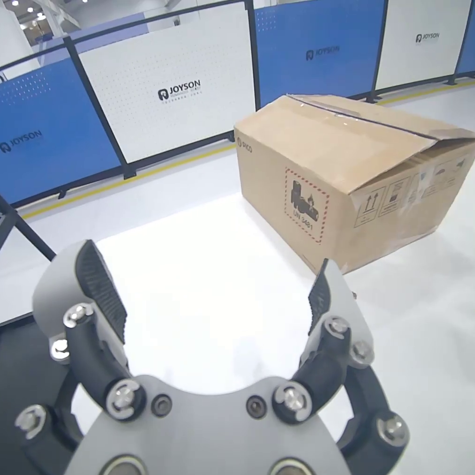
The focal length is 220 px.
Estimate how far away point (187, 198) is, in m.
1.810
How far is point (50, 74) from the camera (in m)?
1.691
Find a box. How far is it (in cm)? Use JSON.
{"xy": [354, 188], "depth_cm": 22.8}
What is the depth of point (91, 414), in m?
0.285
